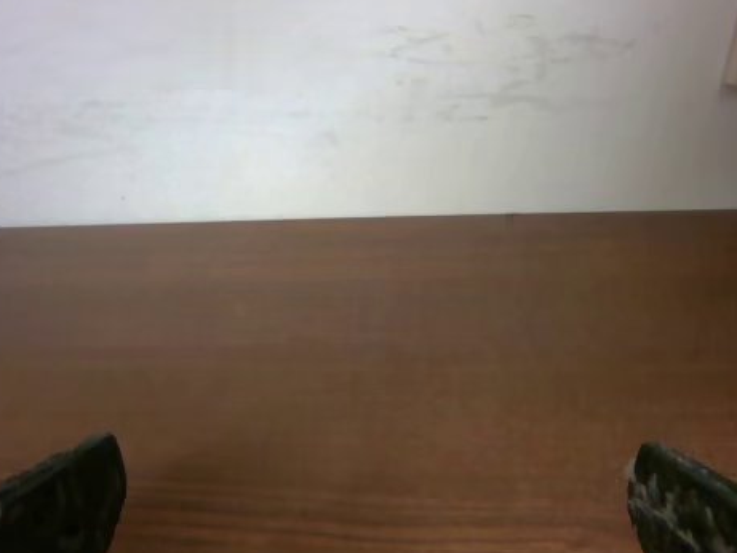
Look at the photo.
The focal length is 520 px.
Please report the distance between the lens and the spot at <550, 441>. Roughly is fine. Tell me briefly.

Close to 31 centimeters.

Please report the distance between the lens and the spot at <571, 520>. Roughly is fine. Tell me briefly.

Close to 27 centimeters.

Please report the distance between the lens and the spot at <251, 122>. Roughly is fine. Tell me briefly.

Close to 58 centimeters.

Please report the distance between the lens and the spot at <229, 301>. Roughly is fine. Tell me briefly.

Close to 48 centimeters.

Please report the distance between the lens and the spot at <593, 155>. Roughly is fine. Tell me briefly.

Close to 57 centimeters.

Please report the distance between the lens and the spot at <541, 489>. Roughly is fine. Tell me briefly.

Close to 28 centimeters.

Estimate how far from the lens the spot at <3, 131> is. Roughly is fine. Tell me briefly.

Roughly 61 centimeters.

